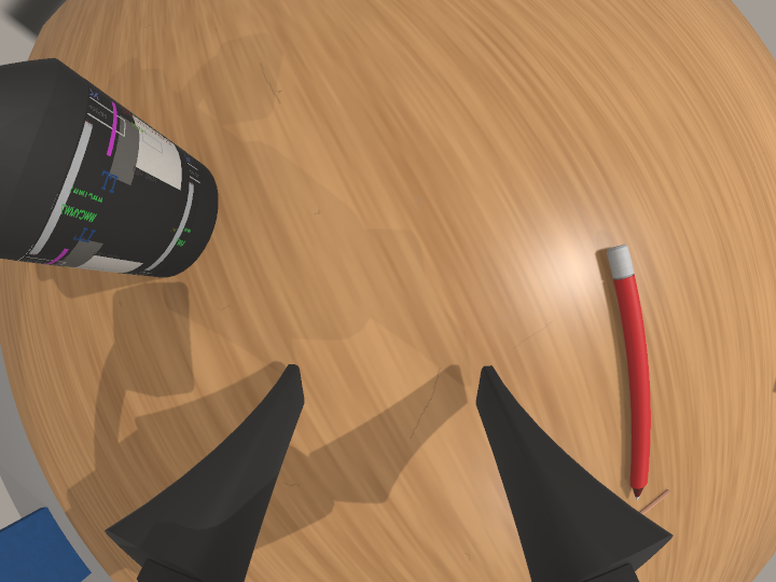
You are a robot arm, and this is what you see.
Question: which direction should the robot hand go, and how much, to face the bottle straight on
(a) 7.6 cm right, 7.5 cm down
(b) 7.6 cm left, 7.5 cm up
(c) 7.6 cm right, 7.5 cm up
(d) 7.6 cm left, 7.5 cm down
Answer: b

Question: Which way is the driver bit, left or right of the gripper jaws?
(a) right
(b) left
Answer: a

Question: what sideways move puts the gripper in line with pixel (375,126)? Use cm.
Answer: 0.6 cm left

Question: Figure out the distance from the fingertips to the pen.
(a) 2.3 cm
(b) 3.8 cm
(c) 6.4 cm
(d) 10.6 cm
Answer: d

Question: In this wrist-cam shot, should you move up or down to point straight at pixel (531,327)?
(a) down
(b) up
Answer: b

